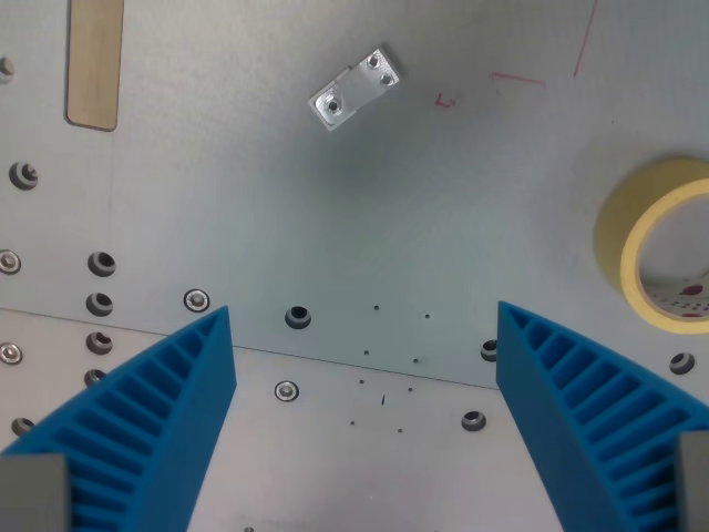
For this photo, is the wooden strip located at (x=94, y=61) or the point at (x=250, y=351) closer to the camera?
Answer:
Of the wooden strip located at (x=94, y=61) and the point at (x=250, y=351), the shallower in depth is the wooden strip located at (x=94, y=61).
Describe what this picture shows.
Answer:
Two blue ribbed gripper fingers reach over a grey metal surface dotted with holes and screws, with a small silver metal piece near the top, a roll of yellow tape on the right, and a tan strip at the upper left.
